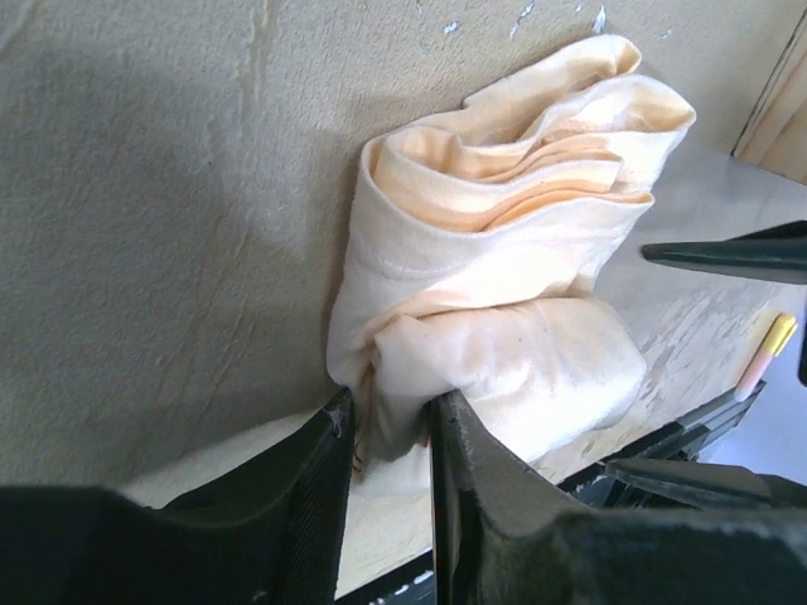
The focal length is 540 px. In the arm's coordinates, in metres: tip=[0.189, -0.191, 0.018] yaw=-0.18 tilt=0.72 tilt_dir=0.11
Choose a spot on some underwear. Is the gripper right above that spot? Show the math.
Underwear: at (494, 264)
Going straight down, the gripper lands at: (403, 399)
Gap right in the image ~ 0.030 m
Gap up in the image ~ 0.033 m
Image right, in the arm's axes = (cos(yaw), sin(yaw)) = (cos(-0.18), sin(-0.18)) = (0.984, -0.179)
Image up, in the arm's axes = (-sin(yaw), cos(yaw)) = (0.179, 0.984)
Move = gap right * image right + gap up * image up = 0.030 * (0.984, -0.179) + 0.033 * (0.179, 0.984) = (0.035, 0.027) m
Target = tip + move = (0.189, -0.191) + (0.035, 0.027) = (0.224, -0.164) m
Distance to move = sqrt(0.035**2 + 0.027**2) = 0.044 m
Lined up (within 0.02 m)? 0.044 >= 0.02, so no
